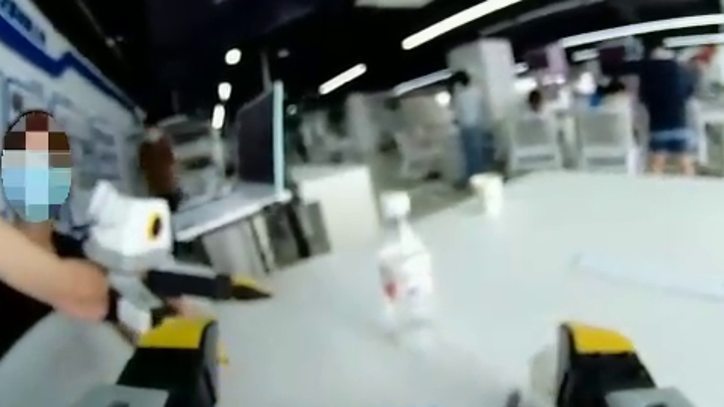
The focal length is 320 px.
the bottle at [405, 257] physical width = 5.5 centimeters
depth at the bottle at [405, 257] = 32.6 centimeters
